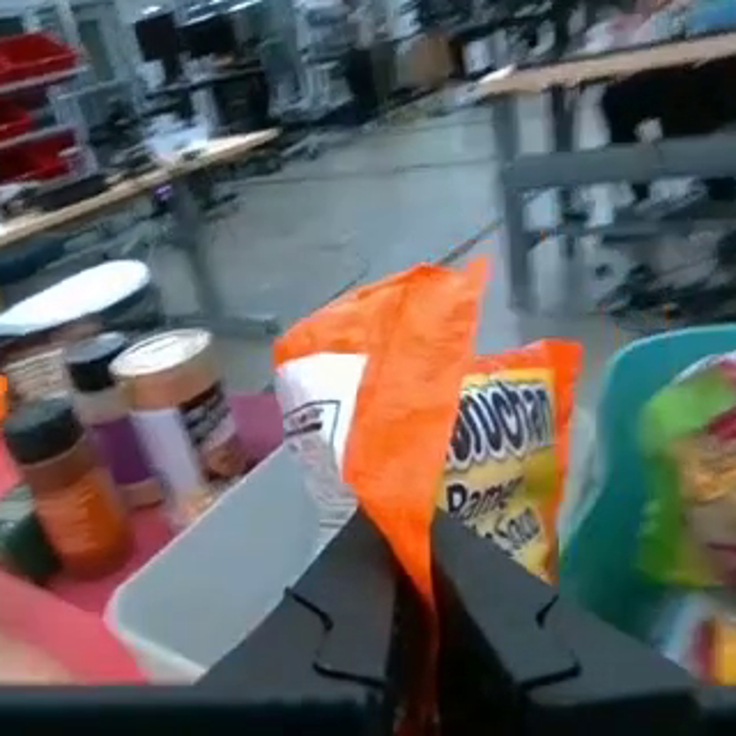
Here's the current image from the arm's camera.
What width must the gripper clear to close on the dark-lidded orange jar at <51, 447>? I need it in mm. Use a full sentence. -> From the image, the width of the dark-lidded orange jar at <51, 447> is estimated at 42 millimeters.
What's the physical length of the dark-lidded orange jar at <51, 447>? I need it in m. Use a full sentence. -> Based on the photo, the length of the dark-lidded orange jar at <51, 447> is estimated at 0.111 meters.
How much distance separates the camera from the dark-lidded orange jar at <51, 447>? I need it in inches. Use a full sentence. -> The distance from the camera to the dark-lidded orange jar at <51, 447> is 16.1 inches.
